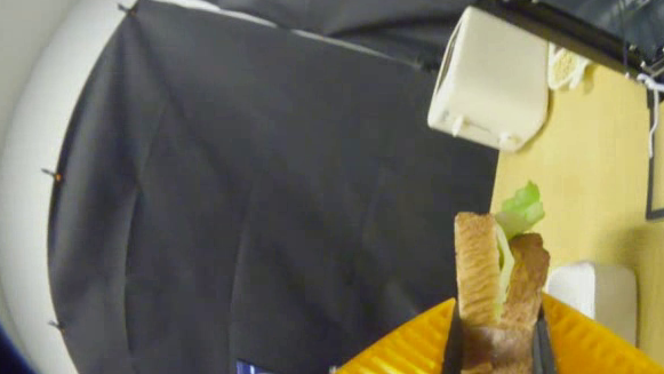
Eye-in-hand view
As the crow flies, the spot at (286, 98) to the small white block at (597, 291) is 92.2 cm.
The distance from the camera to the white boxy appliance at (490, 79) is 40.7 cm.
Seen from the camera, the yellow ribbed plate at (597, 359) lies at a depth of 7.7 cm.
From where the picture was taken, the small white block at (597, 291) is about 20.1 cm away.
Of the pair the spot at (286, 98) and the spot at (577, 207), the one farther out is the spot at (286, 98).
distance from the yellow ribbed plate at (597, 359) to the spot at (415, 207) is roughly 88.0 cm
